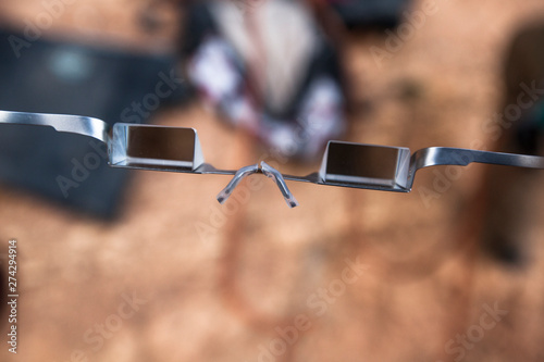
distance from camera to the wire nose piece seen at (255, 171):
21.0 centimeters
